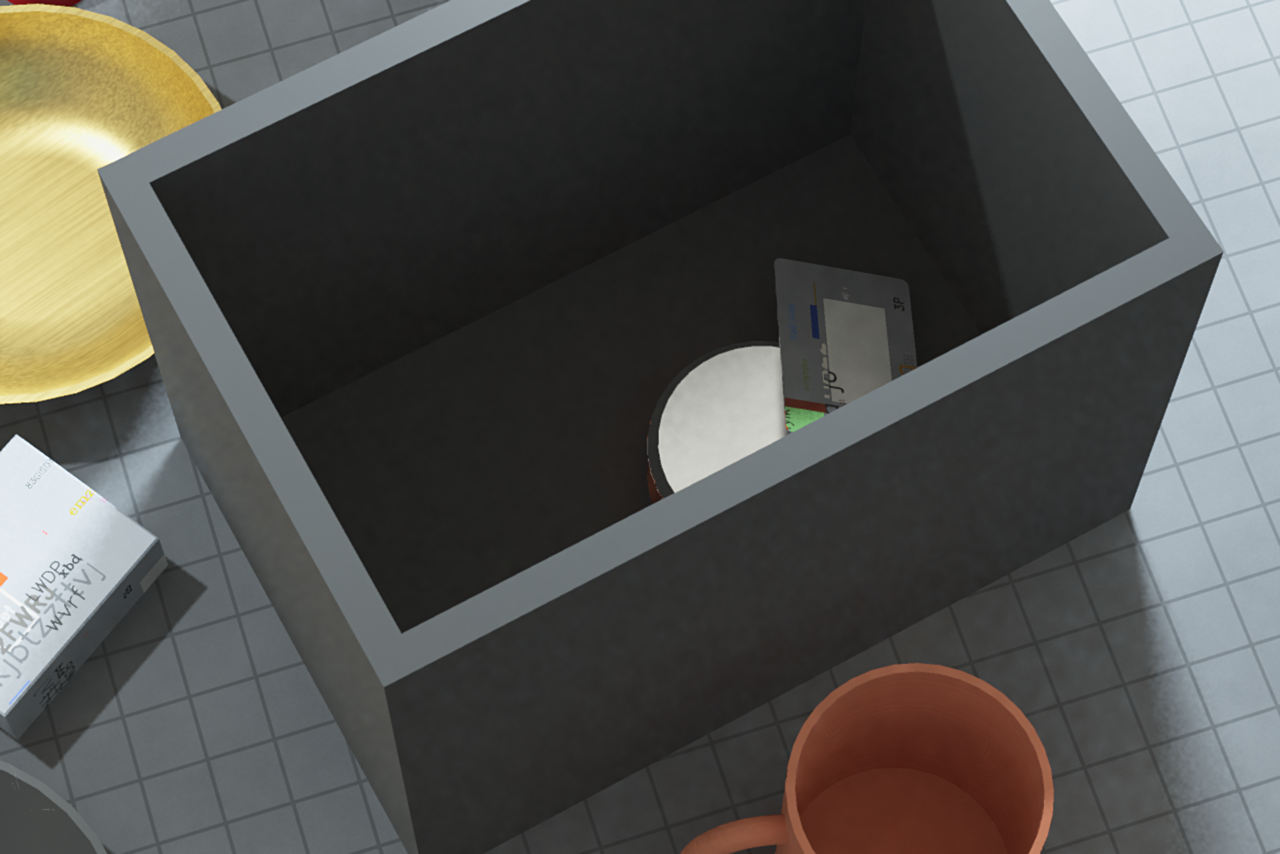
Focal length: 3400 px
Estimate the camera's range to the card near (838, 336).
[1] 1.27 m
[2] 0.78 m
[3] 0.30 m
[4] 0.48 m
[1] 1.27 m
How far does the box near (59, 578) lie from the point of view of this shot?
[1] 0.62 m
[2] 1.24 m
[2] 1.24 m
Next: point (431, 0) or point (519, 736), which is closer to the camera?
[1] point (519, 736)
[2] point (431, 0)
[1] point (519, 736)
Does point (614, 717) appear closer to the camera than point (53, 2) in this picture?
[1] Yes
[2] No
[1] Yes
